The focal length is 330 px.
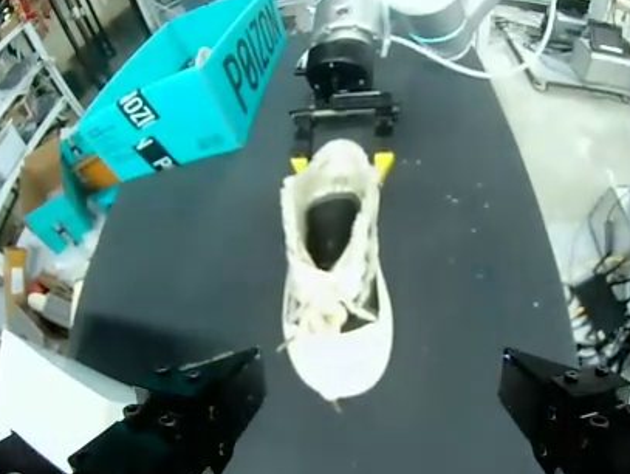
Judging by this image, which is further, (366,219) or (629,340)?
(629,340)

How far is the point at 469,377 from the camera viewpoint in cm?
24.8

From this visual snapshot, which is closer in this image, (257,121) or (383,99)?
(383,99)

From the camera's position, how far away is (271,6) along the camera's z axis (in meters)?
0.57

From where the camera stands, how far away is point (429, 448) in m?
0.23

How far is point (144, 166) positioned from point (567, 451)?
0.62 metres

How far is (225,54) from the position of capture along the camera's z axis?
418mm

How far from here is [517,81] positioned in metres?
1.47

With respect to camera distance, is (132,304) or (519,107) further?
(519,107)

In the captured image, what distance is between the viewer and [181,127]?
0.45 metres

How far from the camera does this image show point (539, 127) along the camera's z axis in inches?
49.62

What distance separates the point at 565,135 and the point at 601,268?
82.1 cm

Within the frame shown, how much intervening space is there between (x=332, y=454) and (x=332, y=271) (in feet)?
0.55

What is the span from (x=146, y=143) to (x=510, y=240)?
1.767 feet

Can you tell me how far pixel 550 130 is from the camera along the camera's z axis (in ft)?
4.04

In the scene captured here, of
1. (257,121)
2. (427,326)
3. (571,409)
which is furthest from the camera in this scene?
(257,121)

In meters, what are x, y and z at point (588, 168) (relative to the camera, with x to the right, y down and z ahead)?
(1.216, -0.329, 1.075)

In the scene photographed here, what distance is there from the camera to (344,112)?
14.51 inches

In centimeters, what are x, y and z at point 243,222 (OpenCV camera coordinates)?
(-9.1, -1.9, 41.2)

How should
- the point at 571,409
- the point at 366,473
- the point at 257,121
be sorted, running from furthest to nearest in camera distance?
1. the point at 257,121
2. the point at 366,473
3. the point at 571,409

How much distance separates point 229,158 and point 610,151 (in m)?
1.70

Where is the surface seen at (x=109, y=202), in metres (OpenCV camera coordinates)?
(-1.131, -0.186, 1.515)

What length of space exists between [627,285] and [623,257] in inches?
3.74
